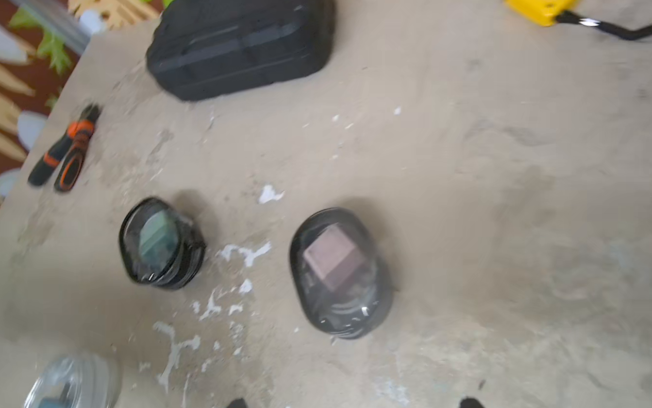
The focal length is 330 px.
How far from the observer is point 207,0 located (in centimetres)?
45.9

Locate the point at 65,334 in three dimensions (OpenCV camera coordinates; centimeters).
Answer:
(-32.3, 15.3, 42.4)

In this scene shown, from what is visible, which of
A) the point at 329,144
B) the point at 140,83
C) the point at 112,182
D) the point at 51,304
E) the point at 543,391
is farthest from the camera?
the point at 140,83

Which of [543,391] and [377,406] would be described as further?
[377,406]

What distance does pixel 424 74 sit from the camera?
1.164 ft

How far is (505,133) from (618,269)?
135 millimetres

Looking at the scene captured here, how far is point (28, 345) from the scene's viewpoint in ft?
1.459

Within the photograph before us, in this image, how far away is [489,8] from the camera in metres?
0.354

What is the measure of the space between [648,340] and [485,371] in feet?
0.341

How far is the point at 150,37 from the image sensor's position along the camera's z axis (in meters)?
0.647

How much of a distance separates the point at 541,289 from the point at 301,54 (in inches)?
13.00

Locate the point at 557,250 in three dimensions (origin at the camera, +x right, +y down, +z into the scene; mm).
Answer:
(177, 33, 234)

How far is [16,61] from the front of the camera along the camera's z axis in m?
0.696

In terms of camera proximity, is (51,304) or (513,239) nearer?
(513,239)

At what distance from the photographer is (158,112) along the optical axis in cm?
53.6

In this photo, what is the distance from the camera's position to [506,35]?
331 millimetres

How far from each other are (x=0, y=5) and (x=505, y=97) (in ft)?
2.887

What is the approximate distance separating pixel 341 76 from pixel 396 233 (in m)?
0.206

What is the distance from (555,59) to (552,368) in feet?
0.836

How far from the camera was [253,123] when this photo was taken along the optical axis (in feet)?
1.426

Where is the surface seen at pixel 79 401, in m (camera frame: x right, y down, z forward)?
(-0.239, 0.180, 0.324)

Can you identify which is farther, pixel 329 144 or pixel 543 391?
pixel 329 144

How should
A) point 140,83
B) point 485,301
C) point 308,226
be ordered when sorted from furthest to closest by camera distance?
point 140,83 > point 308,226 > point 485,301
